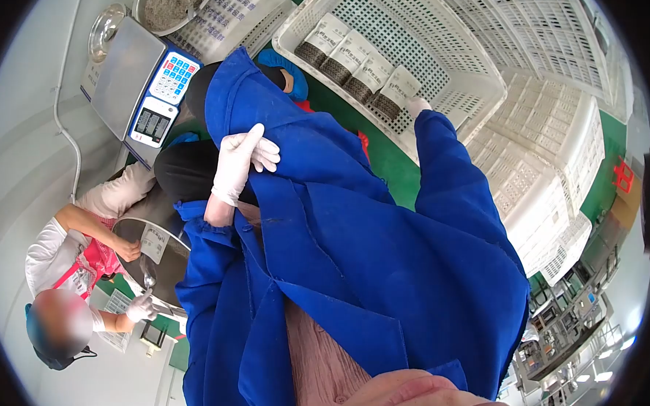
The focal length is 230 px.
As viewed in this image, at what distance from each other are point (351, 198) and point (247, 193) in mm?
225

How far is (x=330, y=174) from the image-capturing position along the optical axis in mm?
385

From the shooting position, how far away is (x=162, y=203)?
1.993 feet

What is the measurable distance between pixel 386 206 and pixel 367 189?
0.07m

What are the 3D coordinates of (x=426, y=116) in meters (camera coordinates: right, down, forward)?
(0.252, -0.212, 0.482)

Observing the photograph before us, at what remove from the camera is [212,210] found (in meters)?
0.34

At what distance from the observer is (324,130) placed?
16.00 inches

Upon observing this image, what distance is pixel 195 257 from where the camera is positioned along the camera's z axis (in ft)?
1.11

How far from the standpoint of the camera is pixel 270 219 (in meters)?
0.35

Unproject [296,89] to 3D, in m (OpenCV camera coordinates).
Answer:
(-0.097, -0.394, 0.702)

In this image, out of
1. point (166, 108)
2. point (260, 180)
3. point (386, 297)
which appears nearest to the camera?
point (386, 297)

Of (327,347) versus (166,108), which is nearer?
(327,347)

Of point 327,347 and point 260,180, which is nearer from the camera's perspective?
point 327,347

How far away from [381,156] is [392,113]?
231 millimetres

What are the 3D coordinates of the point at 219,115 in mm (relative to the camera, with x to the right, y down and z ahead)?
(-178, -150, 332)

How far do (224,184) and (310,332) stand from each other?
0.25 meters

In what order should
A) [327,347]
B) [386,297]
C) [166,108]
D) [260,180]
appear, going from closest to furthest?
[327,347] < [386,297] < [260,180] < [166,108]

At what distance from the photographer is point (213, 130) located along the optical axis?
1.166 ft

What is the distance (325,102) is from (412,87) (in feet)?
1.29

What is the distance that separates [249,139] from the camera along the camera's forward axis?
1.030ft

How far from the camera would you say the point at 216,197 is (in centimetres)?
33.3

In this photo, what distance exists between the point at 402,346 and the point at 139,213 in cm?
75.8

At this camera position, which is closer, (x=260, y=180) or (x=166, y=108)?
(x=260, y=180)
